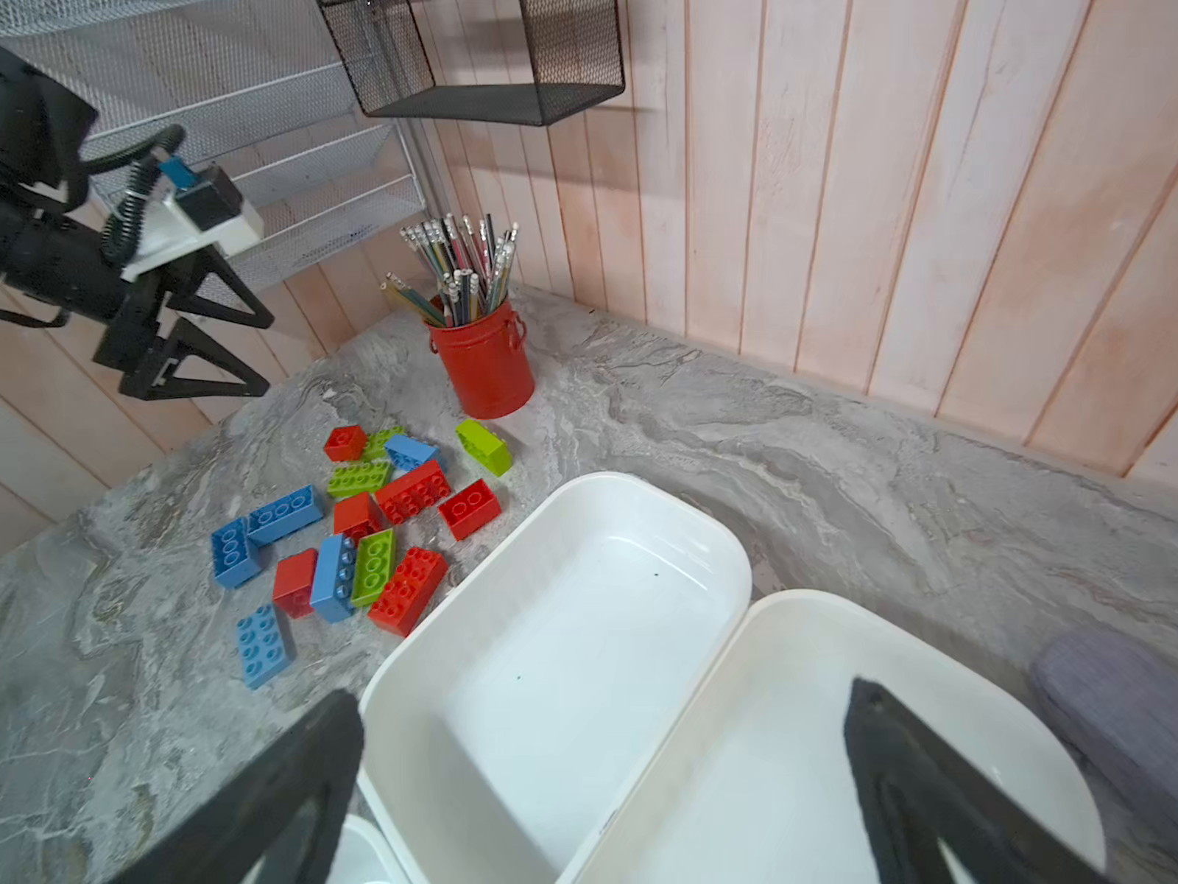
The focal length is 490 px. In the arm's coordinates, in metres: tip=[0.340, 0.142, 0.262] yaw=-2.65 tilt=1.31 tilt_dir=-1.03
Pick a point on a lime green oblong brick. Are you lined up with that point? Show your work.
Lime green oblong brick: pixel (485, 446)
Spot straight below the gripper: below the image
Offset right in the image ~ -0.145 m
Offset up in the image ~ 0.320 m
Image right, in the arm's axes = (cos(yaw), sin(yaw)) = (cos(-2.65), sin(-2.65)) = (-0.882, -0.472)
Image up, in the arm's axes = (-sin(yaw), cos(yaw)) = (0.472, -0.882)
Move = offset right * image right + offset up * image up = -0.145 * (-0.882, -0.472) + 0.320 * (0.472, -0.882) = (0.279, -0.214) m
Goal = tip + move = (0.340, 0.142) + (0.279, -0.214) = (0.619, -0.072) m
Length of the move = sqrt(0.279**2 + (-0.214)**2) = 0.352 m
Lined up (within 0.02 m)? 0.352 >= 0.02, so no
